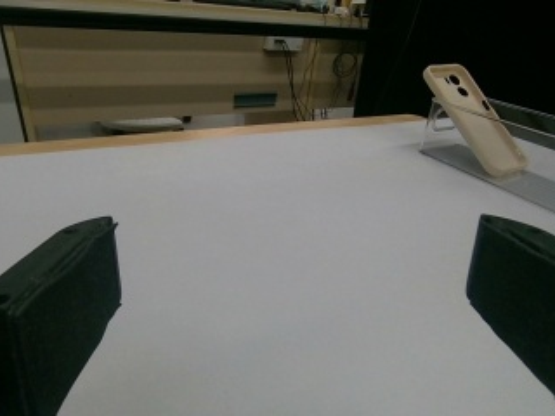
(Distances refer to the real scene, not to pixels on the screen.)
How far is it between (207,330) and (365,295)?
0.354ft

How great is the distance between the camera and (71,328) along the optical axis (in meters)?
0.069

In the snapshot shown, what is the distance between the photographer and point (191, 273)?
253 mm

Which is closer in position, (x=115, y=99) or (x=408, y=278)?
(x=408, y=278)

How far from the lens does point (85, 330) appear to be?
0.074 meters

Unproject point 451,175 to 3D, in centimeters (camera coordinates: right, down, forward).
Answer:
(20.8, -3.8, 46.4)

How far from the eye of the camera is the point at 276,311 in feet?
0.763

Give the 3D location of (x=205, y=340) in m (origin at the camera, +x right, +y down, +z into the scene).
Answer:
(-0.040, 0.074, 0.206)

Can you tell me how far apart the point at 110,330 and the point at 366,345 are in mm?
145

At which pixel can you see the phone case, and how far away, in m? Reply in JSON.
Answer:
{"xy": [476, 118], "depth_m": 0.483}

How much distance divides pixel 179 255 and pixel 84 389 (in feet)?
0.366

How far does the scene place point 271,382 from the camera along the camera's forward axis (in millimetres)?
189

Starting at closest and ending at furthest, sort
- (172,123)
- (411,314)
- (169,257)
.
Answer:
(411,314) → (169,257) → (172,123)

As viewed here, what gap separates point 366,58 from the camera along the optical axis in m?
1.654

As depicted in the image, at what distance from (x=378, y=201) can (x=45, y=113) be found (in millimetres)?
1328

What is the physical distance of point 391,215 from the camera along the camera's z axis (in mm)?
360

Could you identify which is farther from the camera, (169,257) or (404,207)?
(404,207)

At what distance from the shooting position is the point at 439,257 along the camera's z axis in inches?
12.08

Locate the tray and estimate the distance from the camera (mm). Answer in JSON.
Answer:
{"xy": [543, 184], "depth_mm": 462}
